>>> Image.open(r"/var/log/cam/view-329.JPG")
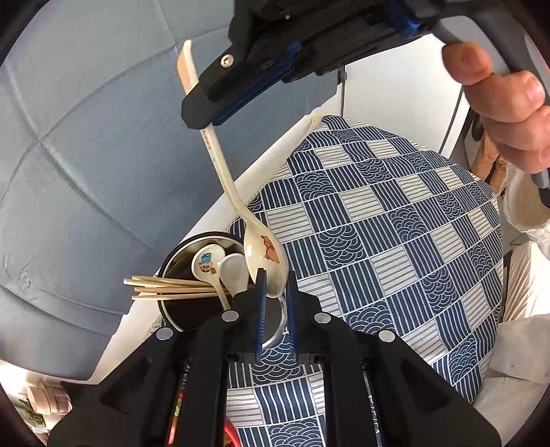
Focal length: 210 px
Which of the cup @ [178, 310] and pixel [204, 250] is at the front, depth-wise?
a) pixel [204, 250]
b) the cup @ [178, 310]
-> b
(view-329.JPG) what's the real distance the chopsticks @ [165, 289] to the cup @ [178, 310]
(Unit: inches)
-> 0.9 inches
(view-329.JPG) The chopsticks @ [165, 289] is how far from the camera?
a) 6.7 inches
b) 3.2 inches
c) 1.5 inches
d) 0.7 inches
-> a
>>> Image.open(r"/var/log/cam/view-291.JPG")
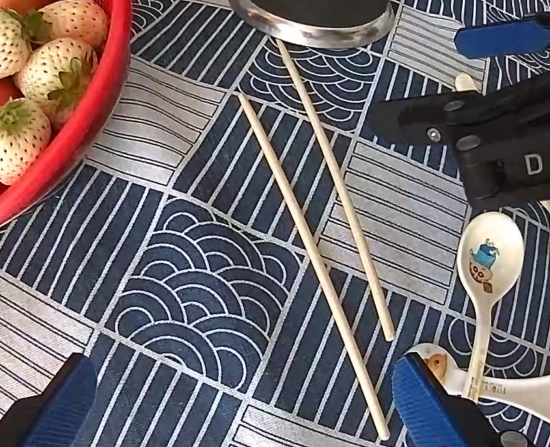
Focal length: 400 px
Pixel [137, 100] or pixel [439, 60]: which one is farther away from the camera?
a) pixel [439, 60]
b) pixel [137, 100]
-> a
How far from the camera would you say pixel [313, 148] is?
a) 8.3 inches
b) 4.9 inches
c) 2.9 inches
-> a
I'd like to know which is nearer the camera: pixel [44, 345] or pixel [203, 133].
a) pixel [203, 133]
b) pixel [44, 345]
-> b
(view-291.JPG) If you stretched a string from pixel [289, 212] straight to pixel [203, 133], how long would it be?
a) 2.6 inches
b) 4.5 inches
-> a
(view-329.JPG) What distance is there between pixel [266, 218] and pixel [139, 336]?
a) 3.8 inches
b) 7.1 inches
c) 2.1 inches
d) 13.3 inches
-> d
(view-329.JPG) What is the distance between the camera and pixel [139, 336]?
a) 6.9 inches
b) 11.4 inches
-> b
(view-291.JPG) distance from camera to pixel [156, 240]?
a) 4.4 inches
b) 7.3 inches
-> b
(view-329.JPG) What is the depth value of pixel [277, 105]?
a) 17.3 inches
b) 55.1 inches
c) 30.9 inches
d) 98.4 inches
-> a
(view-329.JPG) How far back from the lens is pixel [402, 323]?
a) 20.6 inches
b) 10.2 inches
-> b
